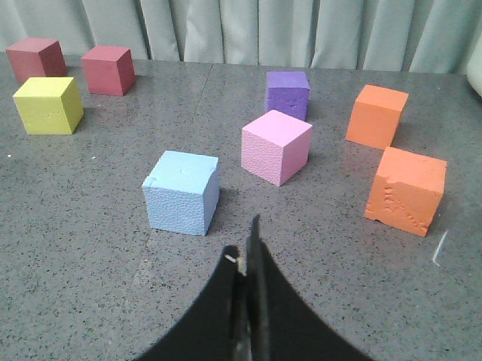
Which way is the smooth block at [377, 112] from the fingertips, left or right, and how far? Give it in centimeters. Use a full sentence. Measured left/right from the fingertips, the smooth block at [377, 112] sits 17.5 cm right.
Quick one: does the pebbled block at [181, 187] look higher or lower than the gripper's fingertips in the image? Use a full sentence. The pebbled block at [181, 187] is higher in the image.
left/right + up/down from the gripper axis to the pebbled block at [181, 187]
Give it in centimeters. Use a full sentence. It's 5.9 cm left and 6.7 cm down in the gripper's frame.
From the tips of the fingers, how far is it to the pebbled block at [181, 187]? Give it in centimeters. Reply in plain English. Straight-line range from the fingertips to the pebbled block at [181, 187]: 24.3 cm.
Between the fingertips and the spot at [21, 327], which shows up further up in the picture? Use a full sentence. The fingertips are further up in the picture.
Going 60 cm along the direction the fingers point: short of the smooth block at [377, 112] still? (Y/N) N
